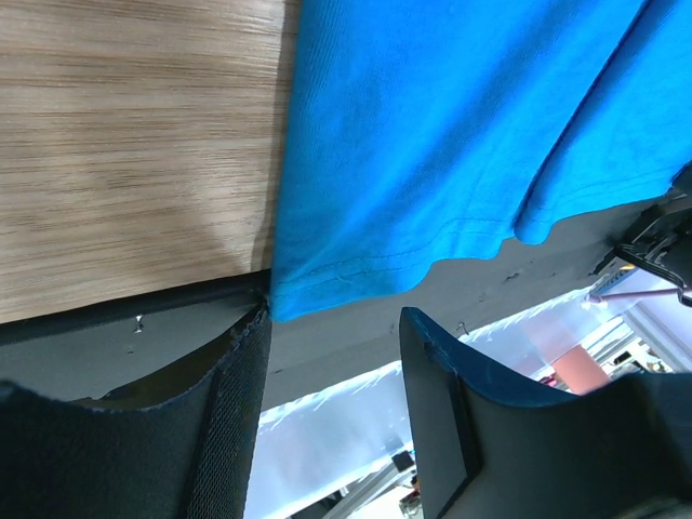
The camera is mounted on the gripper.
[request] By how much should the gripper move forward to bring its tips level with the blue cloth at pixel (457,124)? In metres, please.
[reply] Around 0.02 m to go.
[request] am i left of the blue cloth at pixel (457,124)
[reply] Yes.
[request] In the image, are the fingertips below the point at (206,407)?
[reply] No.
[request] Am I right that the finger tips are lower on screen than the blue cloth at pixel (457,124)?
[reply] Yes.
